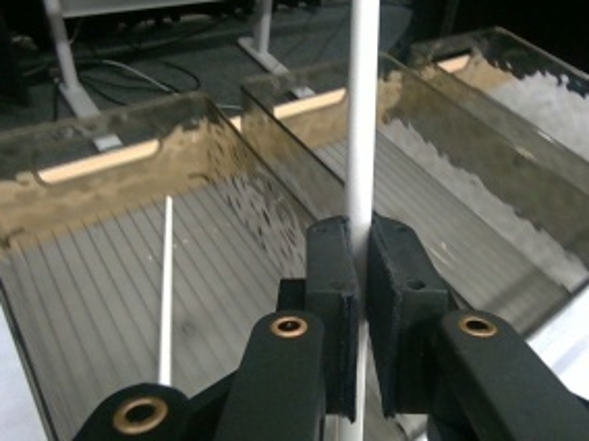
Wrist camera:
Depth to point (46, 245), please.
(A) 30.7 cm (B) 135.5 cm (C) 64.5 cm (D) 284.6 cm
(A) 30.7 cm
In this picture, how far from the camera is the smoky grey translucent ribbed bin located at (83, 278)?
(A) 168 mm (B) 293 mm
(B) 293 mm
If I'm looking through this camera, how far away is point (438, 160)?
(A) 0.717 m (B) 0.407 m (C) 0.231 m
(B) 0.407 m
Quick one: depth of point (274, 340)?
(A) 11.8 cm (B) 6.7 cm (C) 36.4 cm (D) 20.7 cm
(B) 6.7 cm
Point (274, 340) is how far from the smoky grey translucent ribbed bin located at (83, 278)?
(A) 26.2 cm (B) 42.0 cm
(A) 26.2 cm
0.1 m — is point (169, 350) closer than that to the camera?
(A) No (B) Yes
(A) No
